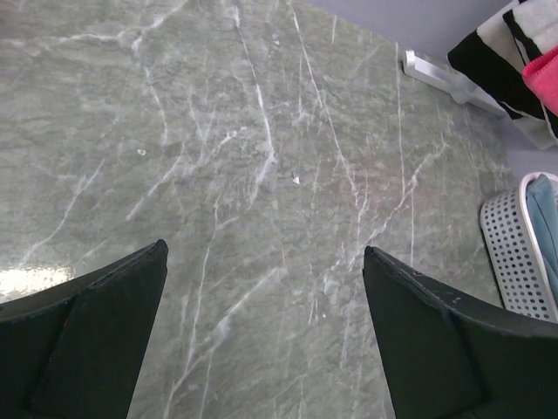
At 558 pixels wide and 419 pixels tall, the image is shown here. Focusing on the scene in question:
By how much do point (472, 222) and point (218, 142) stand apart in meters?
0.478

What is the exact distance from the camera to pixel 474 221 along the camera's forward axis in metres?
0.605

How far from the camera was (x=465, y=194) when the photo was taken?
611 mm

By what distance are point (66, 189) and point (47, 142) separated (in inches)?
1.67

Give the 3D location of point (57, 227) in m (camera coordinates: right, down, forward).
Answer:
(-0.174, 0.012, 0.267)

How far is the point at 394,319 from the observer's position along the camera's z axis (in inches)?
4.30

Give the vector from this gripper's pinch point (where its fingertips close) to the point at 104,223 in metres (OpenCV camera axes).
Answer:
(-0.140, -0.007, 0.136)

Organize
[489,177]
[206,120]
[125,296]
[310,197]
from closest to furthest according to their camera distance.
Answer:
1. [125,296]
2. [206,120]
3. [310,197]
4. [489,177]

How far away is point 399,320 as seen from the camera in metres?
0.104

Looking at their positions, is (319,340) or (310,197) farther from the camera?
(310,197)

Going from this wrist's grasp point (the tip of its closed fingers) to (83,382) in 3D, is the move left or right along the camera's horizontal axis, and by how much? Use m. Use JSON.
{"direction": "left", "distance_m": 0.044}

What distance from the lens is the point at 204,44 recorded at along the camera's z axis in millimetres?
389

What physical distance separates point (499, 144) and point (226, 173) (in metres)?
0.673

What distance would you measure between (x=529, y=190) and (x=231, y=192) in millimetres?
493

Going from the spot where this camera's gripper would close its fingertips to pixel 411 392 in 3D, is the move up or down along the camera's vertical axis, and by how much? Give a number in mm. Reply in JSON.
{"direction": "down", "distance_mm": 33}

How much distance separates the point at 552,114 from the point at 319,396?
1.870ft

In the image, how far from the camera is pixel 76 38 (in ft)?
1.025

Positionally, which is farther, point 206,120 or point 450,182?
point 450,182

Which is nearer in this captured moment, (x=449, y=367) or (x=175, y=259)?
(x=449, y=367)

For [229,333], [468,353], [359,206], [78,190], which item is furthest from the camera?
[359,206]

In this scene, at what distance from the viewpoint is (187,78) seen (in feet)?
1.198

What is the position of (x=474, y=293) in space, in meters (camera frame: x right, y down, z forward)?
(0.319, 0.133, 0.548)

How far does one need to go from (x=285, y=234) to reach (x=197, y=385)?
0.171 metres

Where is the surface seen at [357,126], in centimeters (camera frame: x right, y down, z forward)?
(11.7, -12.5, 49.8)

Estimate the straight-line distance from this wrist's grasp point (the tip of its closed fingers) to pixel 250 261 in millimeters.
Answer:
204

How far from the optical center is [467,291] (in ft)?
1.768

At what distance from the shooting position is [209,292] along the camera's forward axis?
0.318m
